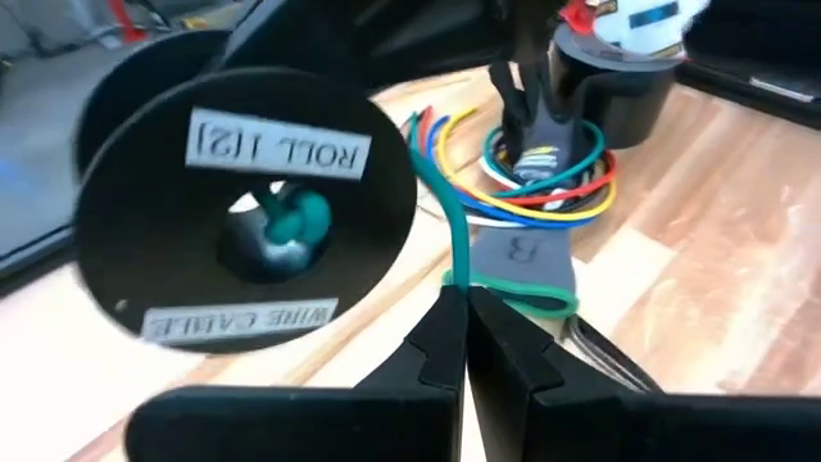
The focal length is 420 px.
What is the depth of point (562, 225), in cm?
28.7
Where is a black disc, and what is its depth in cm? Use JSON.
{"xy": [155, 203], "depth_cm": 7.0}
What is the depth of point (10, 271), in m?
0.282
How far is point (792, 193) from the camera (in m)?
0.322
